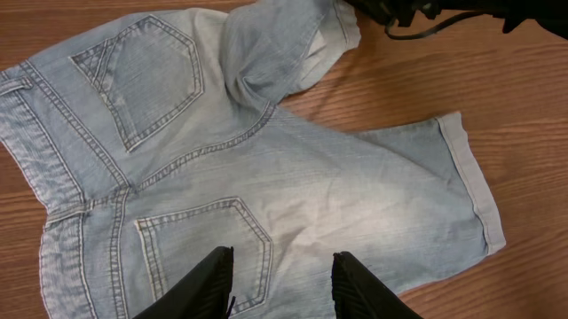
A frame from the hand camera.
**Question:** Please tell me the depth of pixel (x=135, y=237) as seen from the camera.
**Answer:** 318 mm

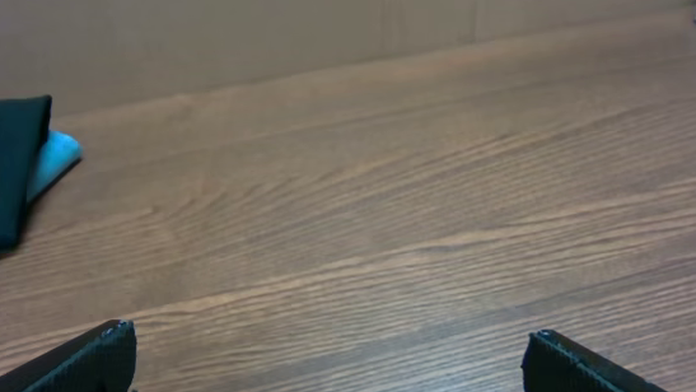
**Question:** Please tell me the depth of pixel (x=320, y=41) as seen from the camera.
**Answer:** 588 mm

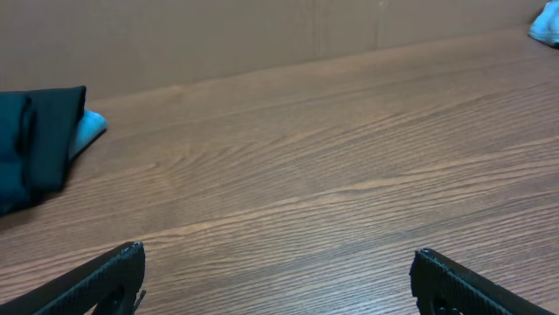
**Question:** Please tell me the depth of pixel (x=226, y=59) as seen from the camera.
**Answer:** 578 mm

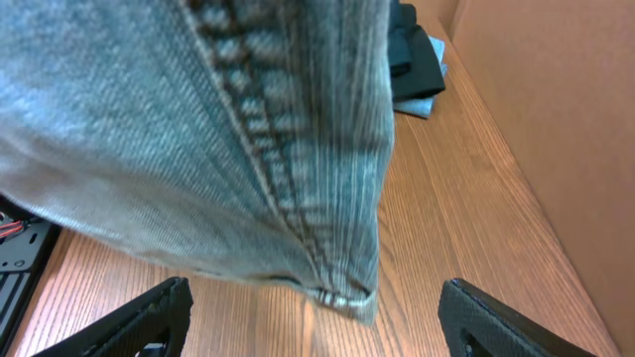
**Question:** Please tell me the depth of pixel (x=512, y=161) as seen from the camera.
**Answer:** 572 mm

